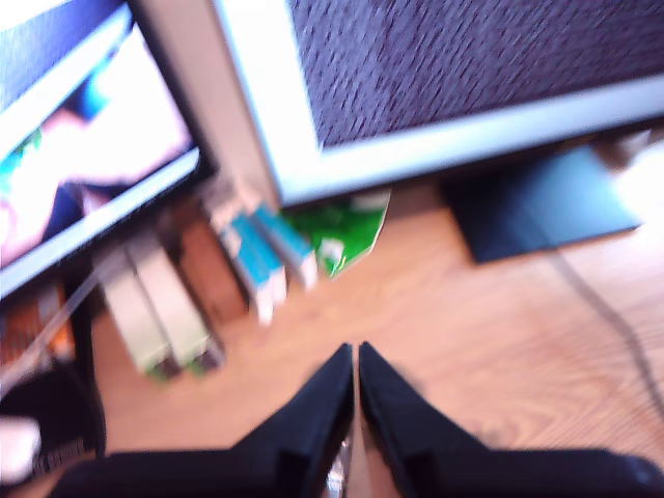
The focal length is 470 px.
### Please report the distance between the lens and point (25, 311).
Roughly 0.477 m

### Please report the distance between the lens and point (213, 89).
Roughly 0.450 m

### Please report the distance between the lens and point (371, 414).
Roughly 0.101 m

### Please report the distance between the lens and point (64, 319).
Roughly 0.473 m

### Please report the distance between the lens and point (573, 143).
Roughly 0.436 m

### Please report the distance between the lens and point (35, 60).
Roughly 0.309 m

